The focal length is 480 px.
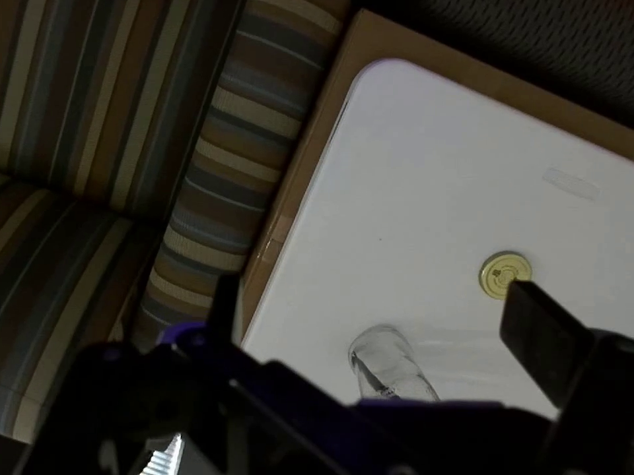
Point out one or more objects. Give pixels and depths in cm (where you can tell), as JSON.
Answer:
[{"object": "bottle", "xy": [397, 359], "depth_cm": 63.1}, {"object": "round olive-green disc", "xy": [504, 272]}, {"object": "striped sofa", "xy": [63, 131], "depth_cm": 80.8}]

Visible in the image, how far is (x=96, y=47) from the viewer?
0.775 metres

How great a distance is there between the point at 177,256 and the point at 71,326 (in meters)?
0.175

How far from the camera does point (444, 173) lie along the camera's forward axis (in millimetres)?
621

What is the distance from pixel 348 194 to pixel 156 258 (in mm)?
307

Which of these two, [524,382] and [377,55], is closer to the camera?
[377,55]

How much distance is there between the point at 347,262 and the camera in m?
0.646

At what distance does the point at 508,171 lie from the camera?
62.6cm

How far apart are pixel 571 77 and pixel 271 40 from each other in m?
0.391

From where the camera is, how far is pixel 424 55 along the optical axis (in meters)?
0.606

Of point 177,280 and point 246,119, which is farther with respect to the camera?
point 177,280

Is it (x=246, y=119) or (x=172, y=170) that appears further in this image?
(x=172, y=170)

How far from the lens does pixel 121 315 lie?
712 millimetres

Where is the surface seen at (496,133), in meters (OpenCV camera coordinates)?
(0.219, -0.128, 0.611)

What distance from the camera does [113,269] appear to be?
732mm

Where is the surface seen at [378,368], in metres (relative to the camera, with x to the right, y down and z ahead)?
(0.077, 0.164, 0.611)

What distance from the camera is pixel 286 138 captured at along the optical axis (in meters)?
0.646

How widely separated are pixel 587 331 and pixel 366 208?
50.0cm
